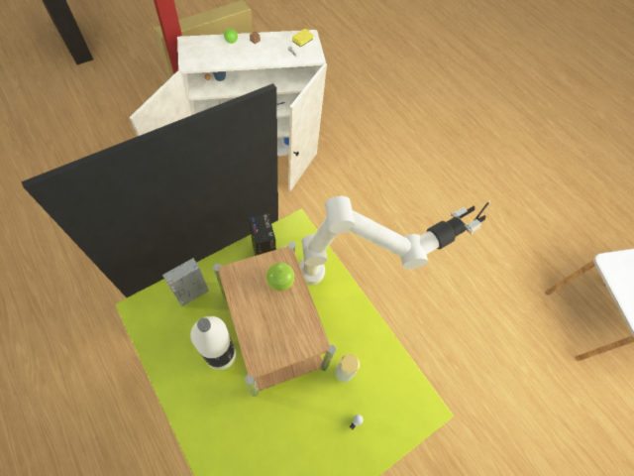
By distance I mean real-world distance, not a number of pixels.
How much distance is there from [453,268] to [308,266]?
56.83 inches

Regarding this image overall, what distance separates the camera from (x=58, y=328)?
2.139 meters

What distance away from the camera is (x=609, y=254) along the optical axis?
2052mm

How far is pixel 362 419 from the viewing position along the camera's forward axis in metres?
1.168

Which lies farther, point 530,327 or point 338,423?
point 530,327

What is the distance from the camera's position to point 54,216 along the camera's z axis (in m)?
1.134

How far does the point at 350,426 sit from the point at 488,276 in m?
1.619

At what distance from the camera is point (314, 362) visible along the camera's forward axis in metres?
1.239

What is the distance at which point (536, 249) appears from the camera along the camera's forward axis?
2.574 m

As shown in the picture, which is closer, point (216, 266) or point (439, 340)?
point (216, 266)

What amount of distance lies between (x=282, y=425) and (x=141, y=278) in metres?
0.827

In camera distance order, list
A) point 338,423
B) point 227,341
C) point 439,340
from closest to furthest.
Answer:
point 227,341, point 338,423, point 439,340

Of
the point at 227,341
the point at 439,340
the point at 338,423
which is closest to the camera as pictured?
the point at 227,341

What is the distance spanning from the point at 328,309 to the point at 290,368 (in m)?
0.219

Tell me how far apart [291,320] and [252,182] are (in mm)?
645

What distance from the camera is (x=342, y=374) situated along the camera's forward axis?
3.793ft

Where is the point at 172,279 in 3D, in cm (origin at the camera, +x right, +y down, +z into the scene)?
(-39.7, 11.3, 115.5)

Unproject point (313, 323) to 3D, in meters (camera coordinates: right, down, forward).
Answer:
(-0.009, 0.221, 1.083)

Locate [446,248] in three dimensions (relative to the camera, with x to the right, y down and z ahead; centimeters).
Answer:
(77.9, 6.3, 253.0)

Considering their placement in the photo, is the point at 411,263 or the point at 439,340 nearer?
the point at 411,263

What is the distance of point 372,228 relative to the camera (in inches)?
42.59

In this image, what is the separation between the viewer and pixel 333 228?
1.066 metres

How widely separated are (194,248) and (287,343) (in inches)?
30.68
